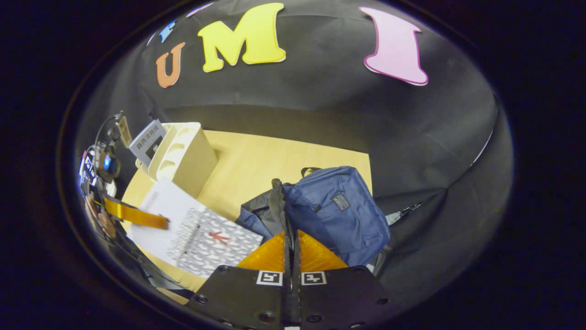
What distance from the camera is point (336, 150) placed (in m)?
0.537

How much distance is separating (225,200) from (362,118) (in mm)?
506

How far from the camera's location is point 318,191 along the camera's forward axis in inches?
15.22

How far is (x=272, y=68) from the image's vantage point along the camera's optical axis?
312mm

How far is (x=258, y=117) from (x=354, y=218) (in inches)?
19.24

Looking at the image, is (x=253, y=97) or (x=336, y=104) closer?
(x=336, y=104)

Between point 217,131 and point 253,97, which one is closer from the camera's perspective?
point 253,97

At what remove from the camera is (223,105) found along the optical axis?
1.595ft

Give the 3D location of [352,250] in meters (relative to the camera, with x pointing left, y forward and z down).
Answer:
(-0.153, 0.303, 0.194)

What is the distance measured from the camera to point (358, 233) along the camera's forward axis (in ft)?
1.054

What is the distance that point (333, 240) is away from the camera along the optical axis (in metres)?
0.328

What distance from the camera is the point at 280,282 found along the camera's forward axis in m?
0.062

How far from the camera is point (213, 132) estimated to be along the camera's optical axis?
664mm

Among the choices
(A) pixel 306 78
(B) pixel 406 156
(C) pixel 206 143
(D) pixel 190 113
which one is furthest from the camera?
(D) pixel 190 113

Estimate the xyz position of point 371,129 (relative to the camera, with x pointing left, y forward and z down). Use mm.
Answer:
(-246, 378, -169)

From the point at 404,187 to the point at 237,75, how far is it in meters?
0.736

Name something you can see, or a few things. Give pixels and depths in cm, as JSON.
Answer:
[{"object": "schoolbag", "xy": [340, 211], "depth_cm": 35.8}, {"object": "cream plastic bookshelf", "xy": [185, 156], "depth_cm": 36.2}, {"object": "pale wooden table", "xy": [257, 160], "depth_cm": 53.6}]

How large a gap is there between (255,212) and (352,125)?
0.404 metres
